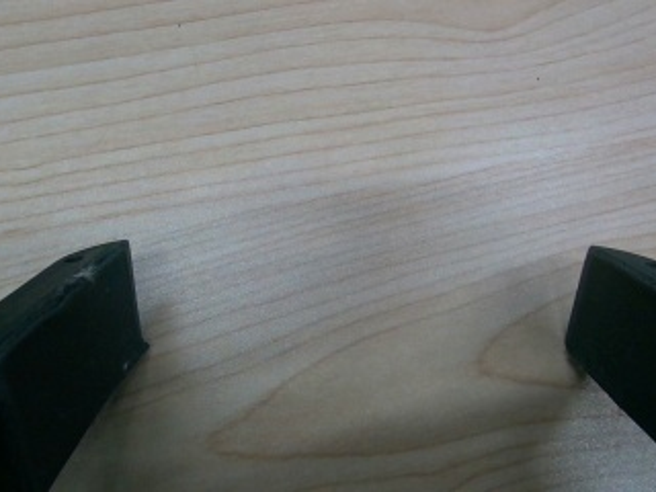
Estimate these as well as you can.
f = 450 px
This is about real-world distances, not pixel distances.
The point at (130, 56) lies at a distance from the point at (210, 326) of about 9 cm.
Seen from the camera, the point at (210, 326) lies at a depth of 9 cm.
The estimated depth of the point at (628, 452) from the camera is 9 cm.
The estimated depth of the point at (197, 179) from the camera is 11 cm.
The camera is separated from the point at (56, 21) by 13 cm.
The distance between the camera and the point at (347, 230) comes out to 11 cm.
